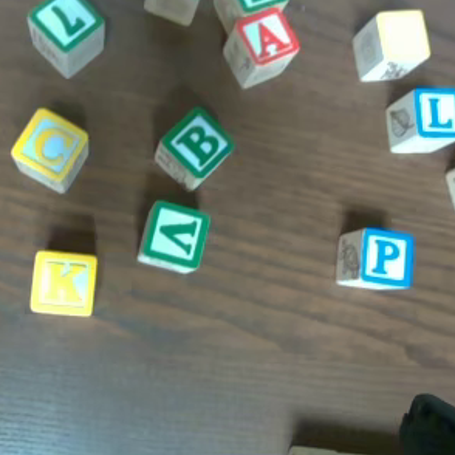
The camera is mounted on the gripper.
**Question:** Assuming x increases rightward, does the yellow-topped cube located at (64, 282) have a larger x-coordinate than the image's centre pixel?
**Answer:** no

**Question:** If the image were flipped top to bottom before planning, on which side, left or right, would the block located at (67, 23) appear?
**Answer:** left

